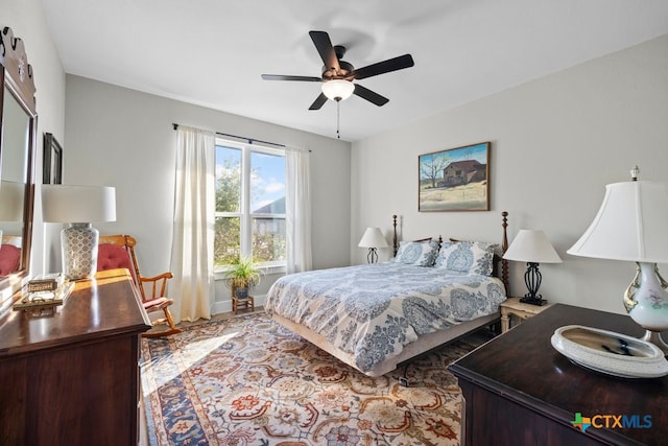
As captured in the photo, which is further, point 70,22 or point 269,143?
point 269,143

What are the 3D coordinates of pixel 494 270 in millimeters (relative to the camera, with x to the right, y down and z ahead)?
(1819, 533, 3301)

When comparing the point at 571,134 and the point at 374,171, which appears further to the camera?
the point at 374,171

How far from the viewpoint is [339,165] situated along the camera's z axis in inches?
203

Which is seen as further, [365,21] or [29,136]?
[365,21]

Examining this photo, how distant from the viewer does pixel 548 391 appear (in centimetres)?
77

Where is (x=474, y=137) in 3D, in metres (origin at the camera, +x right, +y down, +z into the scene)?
(1.72, -1.05, 3.56)

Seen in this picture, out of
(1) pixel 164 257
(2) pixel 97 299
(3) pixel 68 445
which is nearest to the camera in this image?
(3) pixel 68 445

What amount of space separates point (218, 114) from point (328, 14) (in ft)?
7.61

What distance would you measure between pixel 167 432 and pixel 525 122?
4073 millimetres

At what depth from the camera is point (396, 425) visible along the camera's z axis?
1.79m

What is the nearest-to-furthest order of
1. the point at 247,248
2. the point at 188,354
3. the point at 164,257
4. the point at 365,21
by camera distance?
the point at 365,21, the point at 188,354, the point at 164,257, the point at 247,248

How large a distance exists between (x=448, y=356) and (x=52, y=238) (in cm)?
371

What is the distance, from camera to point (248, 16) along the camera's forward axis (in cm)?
210

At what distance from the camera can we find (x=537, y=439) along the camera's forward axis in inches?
28.8

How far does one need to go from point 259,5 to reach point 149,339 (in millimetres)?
3195

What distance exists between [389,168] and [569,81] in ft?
7.69

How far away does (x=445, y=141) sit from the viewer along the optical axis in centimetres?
386

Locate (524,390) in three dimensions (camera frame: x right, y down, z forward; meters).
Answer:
(0.51, 0.44, 0.77)

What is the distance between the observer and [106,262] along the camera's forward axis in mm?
2816

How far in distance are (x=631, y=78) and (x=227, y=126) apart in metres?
4.24

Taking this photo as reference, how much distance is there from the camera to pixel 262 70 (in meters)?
2.84

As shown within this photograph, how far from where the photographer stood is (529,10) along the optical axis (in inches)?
79.8
